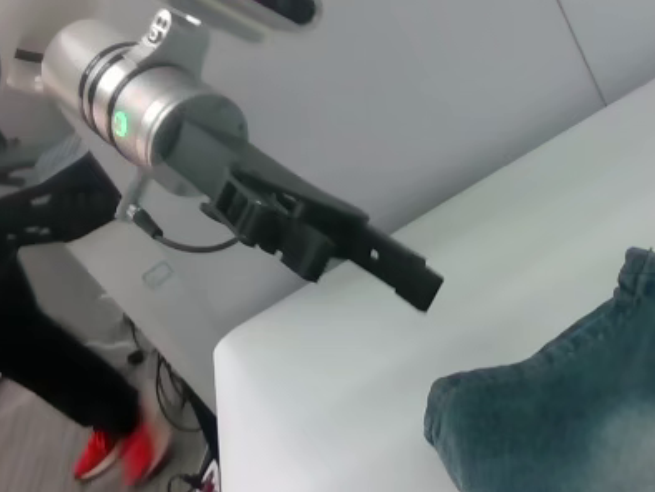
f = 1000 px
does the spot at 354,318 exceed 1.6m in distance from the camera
Nope.

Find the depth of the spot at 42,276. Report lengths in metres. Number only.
3.056

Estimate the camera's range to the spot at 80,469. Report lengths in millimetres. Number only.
2633

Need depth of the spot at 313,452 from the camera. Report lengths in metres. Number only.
0.609

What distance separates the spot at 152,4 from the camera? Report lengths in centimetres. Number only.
78.1

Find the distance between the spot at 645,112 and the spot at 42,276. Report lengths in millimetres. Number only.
2522

